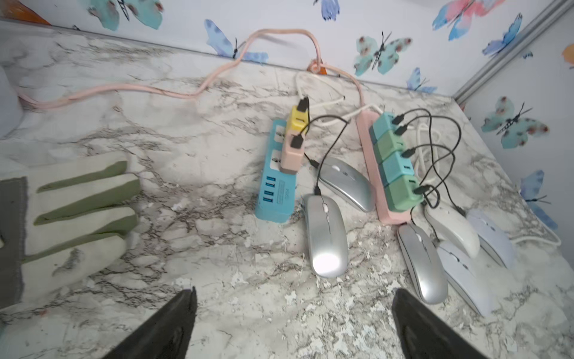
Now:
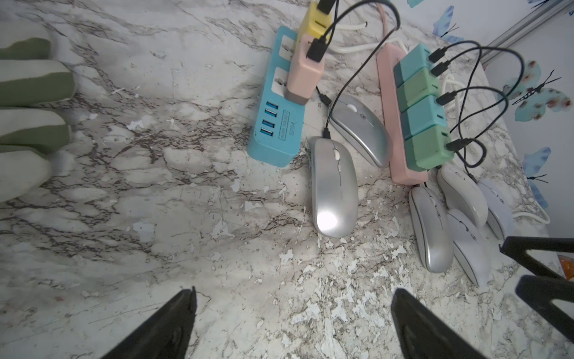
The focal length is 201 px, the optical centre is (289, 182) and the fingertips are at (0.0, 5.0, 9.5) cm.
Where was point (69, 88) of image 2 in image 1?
[137, 188]
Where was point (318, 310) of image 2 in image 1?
[321, 345]
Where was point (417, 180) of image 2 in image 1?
[399, 220]
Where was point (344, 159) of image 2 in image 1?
[332, 210]
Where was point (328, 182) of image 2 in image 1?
[320, 231]
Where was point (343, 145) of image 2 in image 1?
[332, 198]
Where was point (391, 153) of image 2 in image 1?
[375, 198]
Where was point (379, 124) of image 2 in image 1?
[361, 177]
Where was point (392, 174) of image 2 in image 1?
[379, 216]
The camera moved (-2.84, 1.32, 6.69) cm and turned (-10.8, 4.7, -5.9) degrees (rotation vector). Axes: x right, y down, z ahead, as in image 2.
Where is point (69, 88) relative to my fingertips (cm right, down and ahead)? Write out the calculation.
Match in image 1: (137, 188)
Lens distortion: small, but non-square pixels can throw off triangulation
Depth by eye: about 16.5 cm
Right of the camera: about -18.1 cm
Down from the camera: about -7.3 cm
Offset = (right, down, depth) - fingertips = (-18.1, -7.3, 16.5) - (0.0, 5.0, 9.5) = (-18.1, -12.3, 7.0) cm
Between the fingers? no
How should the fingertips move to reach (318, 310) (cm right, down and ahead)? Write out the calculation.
Match in image 1: (321, 345)
Lens distortion: small
With the camera's turn undone = (321, 345) rotated by (10.8, -4.7, 5.9) degrees = (289, 291)
Parallax in x = 289 - 318 = -29 px
Pixels from centre = 289 - 289 = 0 px
Depth = (focal length * move right - pixels from centre * move ahead) / parallax = (201 * (-2.84) - 0 * 6.69) / (-29) = (-570.84 - 0) / (-29) = -570.84 / (-29) = 19.7 cm
Right of the camera: about 2.8 cm
Down from the camera: about 11.7 cm
Offset = (right, down, depth) - fingertips = (2.8, 11.7, 19.7) - (0.0, 5.0, 9.5) = (2.8, 6.7, 10.2) cm
Between the fingers? no
